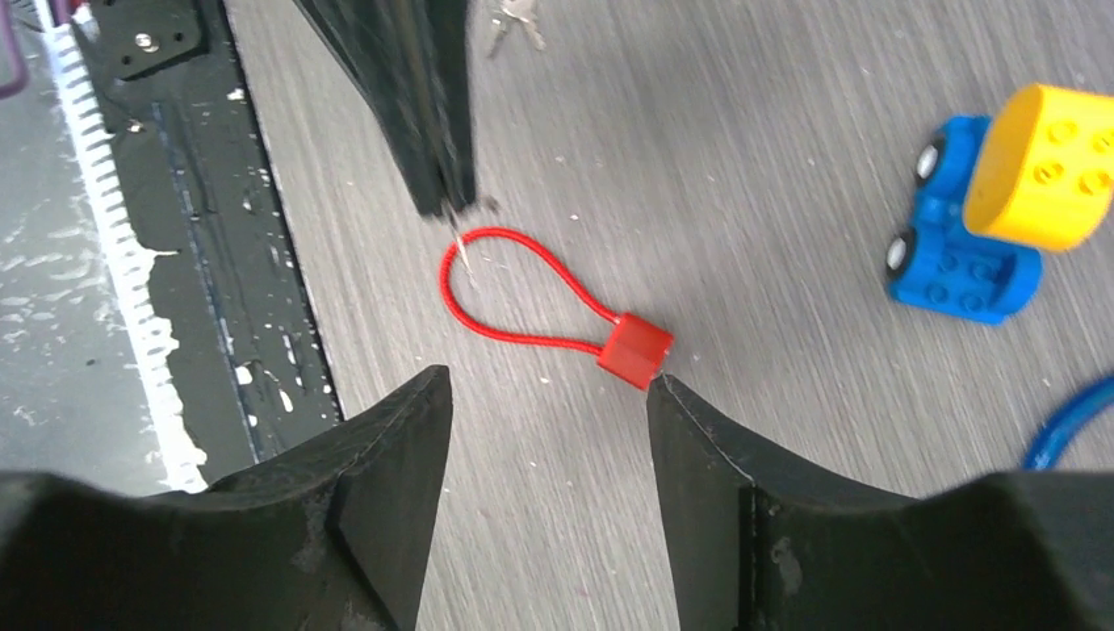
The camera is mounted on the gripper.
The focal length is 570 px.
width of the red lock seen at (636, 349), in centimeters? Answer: Somewhere near 3.0 centimeters.
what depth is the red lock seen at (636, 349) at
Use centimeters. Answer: Maybe 30.3 centimeters.
